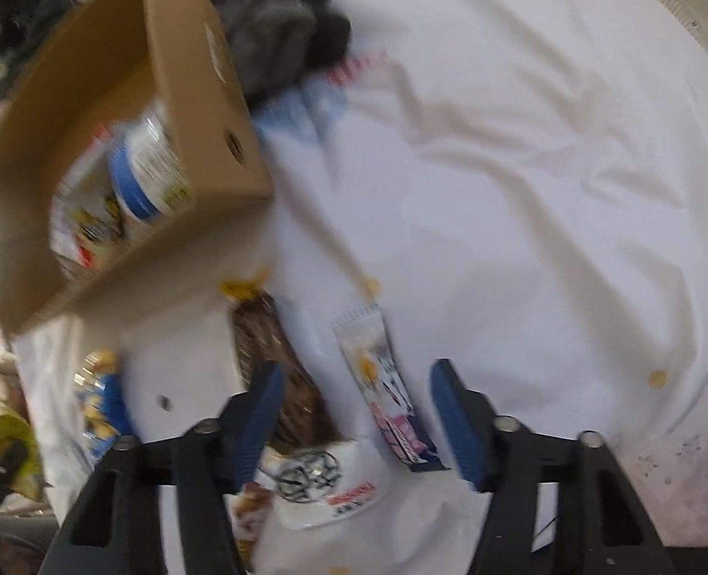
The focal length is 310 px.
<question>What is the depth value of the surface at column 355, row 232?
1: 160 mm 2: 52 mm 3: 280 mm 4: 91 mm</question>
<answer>1</answer>
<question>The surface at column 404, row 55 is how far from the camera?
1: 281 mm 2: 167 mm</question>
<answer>2</answer>
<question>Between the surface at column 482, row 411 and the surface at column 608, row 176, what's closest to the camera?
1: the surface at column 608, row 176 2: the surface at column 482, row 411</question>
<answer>2</answer>
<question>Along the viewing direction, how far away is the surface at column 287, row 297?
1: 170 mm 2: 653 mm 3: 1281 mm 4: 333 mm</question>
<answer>1</answer>
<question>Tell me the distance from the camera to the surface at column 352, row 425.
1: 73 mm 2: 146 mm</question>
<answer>2</answer>
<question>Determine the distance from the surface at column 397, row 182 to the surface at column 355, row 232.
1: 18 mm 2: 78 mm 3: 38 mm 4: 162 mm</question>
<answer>3</answer>
